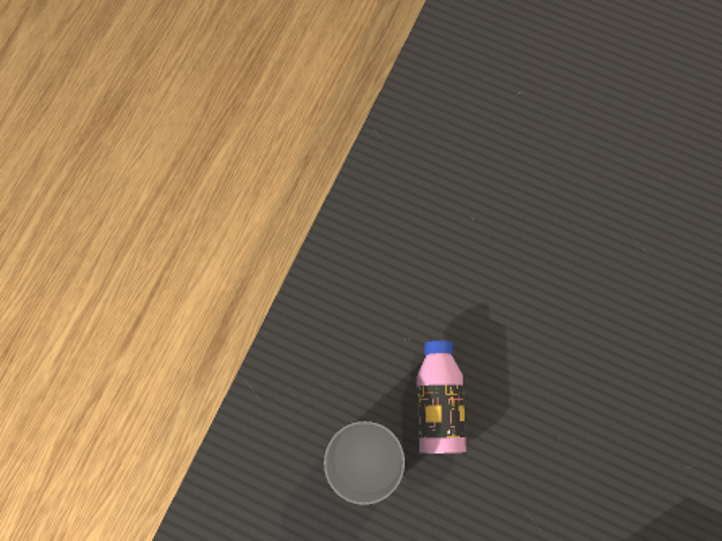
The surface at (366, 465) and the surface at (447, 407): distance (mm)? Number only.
113

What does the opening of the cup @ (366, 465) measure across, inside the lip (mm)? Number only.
74

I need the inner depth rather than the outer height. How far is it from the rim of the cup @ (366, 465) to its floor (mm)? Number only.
73

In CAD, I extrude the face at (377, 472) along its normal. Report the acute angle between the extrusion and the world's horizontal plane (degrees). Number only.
90

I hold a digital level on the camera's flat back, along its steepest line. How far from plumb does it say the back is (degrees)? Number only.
74

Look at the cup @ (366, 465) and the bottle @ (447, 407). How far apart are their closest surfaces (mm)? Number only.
17

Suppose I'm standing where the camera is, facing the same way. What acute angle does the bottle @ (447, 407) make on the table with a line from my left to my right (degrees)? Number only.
89

